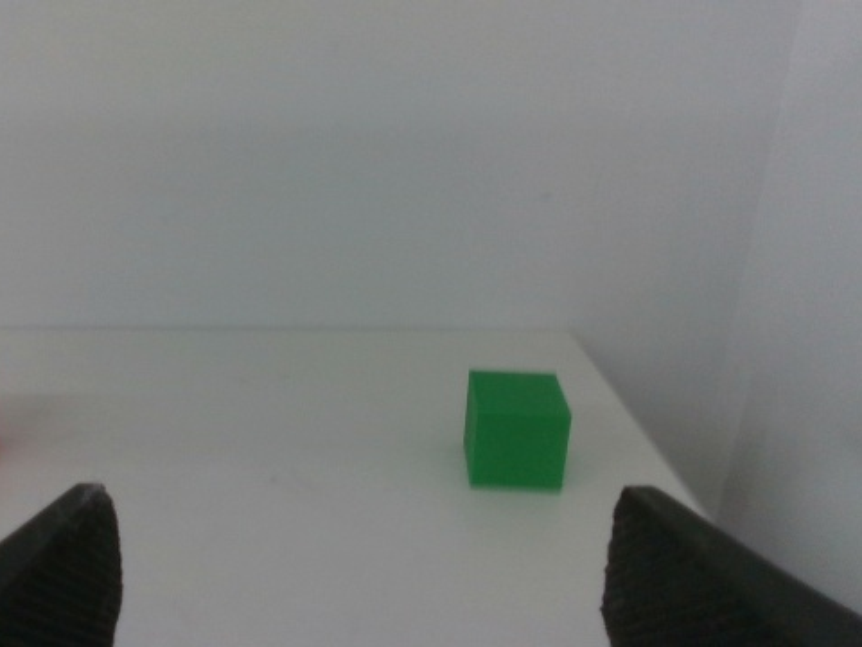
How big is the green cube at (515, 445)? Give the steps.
Real size ≈ 6.4 cm
Edges: (514, 486), (519, 373)
Size in pixels = √((519 − 514)² + (486 − 373)²) = 113 px
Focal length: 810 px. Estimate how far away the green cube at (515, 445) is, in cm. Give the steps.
Distance from the camera = focal length × real size ÷ size in pixels = 810 × 6.4 ÷ 113 = 45.9 cm
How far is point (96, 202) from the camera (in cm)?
61.8
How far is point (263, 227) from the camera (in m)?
0.627
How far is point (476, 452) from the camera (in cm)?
44.2
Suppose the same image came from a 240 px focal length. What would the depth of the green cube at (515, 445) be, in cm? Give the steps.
Distance from the camera = focal length × real size ÷ size in pixels = 240 × 6.4 ÷ 113 = 13.6 cm
